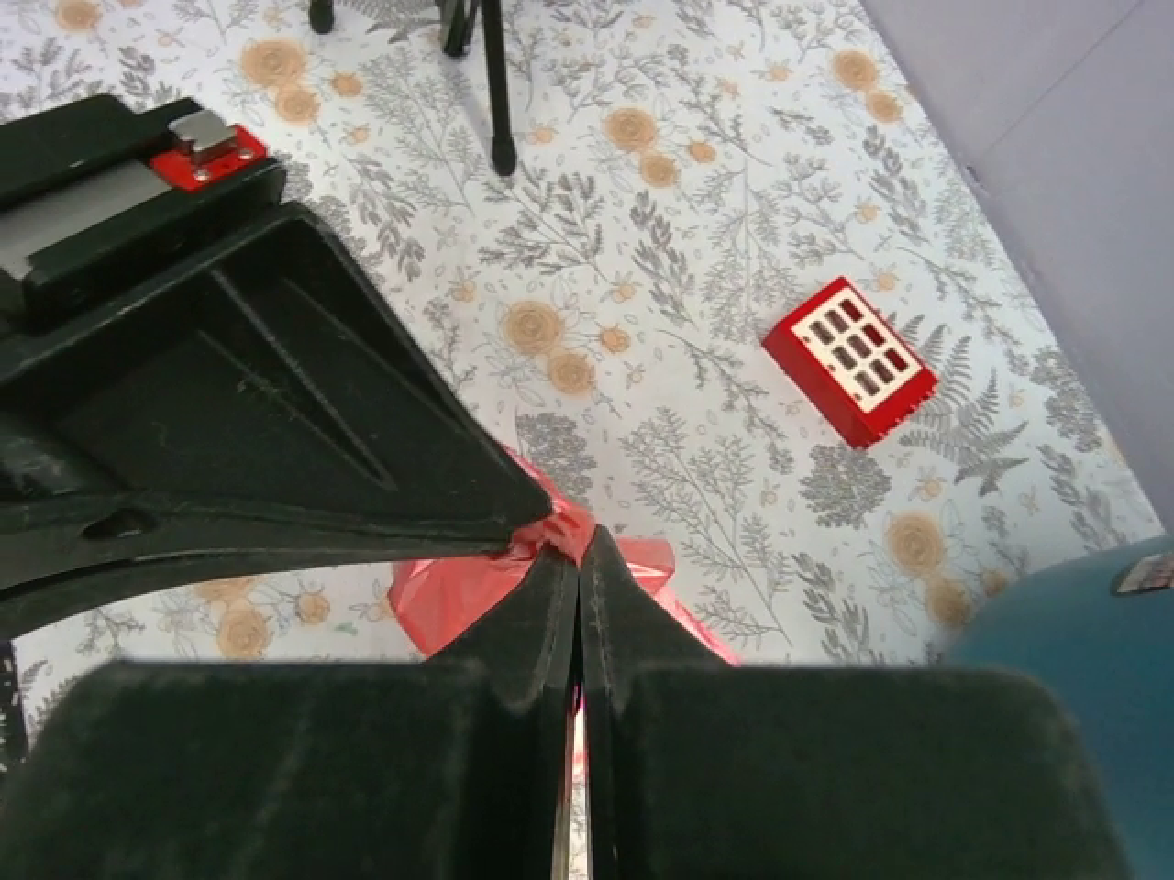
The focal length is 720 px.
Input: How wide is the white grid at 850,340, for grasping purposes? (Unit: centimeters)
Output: 7.3
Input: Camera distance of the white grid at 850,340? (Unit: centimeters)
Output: 46.9
